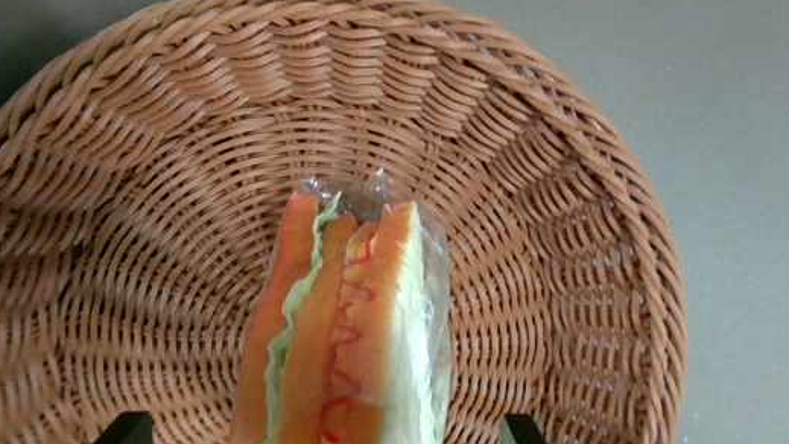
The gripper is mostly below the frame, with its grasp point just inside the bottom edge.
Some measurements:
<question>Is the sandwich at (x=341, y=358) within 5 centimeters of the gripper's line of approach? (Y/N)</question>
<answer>Y</answer>
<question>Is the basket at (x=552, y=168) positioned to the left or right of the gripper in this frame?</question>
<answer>right</answer>
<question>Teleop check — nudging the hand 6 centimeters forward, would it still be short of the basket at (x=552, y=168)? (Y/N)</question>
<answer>Y</answer>
